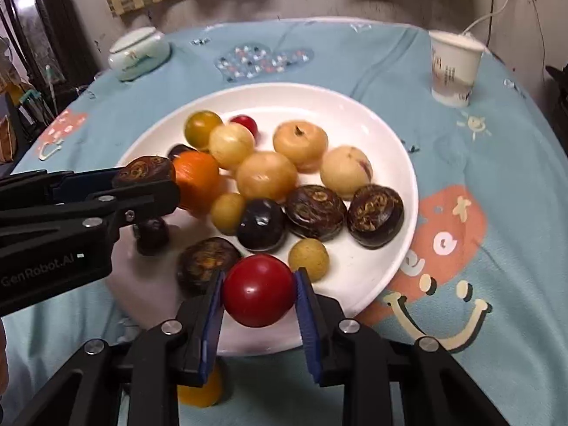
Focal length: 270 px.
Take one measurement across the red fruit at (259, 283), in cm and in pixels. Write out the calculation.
Physical span ≈ 3.2 cm
Endpoints: (259, 253), (259, 328)
Apparent span = 328 - 253 = 75 px
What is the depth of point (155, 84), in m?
0.403
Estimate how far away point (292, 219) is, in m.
0.168
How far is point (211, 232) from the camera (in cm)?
20.2
